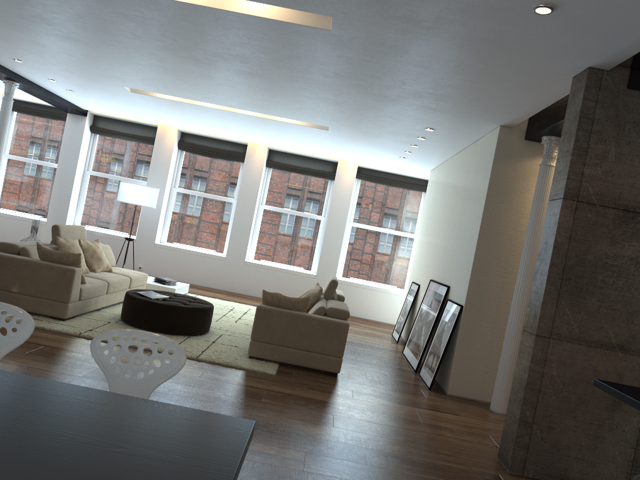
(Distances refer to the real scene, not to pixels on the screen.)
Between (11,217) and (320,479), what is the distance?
1015 cm

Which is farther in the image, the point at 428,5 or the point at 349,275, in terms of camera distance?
the point at 349,275

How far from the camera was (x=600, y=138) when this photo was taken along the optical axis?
13.1 feet

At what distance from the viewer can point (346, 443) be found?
398 cm

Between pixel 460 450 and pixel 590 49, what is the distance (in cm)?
306

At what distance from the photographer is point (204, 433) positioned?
5.76ft

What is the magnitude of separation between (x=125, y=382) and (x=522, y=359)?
2.93 m

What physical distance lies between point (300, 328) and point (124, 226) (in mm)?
6897

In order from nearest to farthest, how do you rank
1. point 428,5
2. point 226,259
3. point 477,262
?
1. point 428,5
2. point 477,262
3. point 226,259

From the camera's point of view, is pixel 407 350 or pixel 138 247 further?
pixel 138 247

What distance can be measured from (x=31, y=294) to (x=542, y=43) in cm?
537

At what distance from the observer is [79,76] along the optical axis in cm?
785

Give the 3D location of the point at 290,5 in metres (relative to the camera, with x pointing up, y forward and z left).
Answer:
(1.67, 3.96, 0.21)

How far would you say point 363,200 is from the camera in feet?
37.5

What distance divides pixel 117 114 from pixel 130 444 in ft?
33.5

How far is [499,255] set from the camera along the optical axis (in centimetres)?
604

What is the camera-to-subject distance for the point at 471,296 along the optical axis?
6045 millimetres

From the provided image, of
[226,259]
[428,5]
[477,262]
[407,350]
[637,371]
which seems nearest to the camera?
[428,5]

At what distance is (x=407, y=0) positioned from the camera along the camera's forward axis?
11.5ft

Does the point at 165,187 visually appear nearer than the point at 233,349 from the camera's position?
No

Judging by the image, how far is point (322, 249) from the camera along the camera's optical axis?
11.1 metres

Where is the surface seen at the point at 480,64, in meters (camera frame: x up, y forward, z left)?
(1.38, 4.37, -1.27)

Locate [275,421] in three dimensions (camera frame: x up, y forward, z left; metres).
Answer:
(-1.36, 4.15, 0.33)
